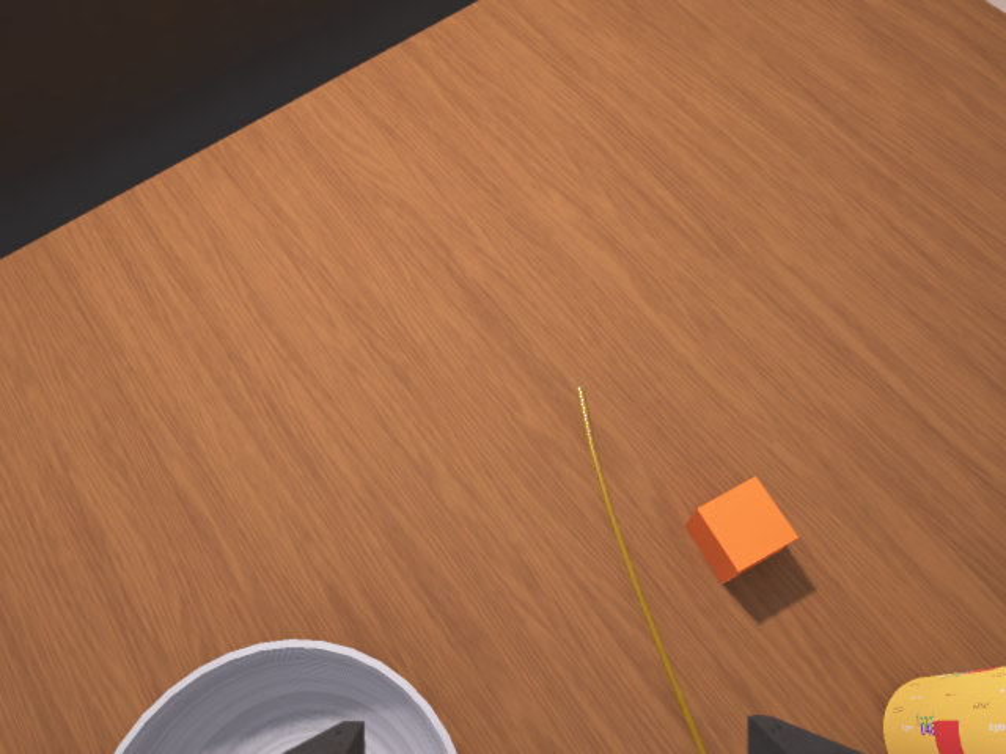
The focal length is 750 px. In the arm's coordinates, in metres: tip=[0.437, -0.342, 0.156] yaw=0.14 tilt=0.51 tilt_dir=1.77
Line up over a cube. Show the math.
Cube: pixel (739, 530)
Going straight down, the gripper lands at: (543, 734)
Gap right in the picture ≈ 0.095 m
Gap up in the picture ≈ 0.086 m
Picture right, in the arm's axes = (cos(yaw), sin(yaw)) = (cos(0.14), sin(0.14)) = (0.990, 0.140)
Picture up, in the arm's axes = (-sin(yaw), cos(yaw)) = (-0.140, 0.990)
Move = gap right * picture right + gap up * picture up = 0.095 * (0.990, 0.140) + 0.086 * (-0.140, 0.990) = (0.082, 0.098) m
Goal = tip + move = (0.437, -0.342) + (0.082, 0.098) = (0.519, -0.244) m
Length of the move = sqrt(0.082^2 + 0.098^2) = 0.128 m
Lined up before moving (within 0.02 m)? 0.128 >= 0.02, so no
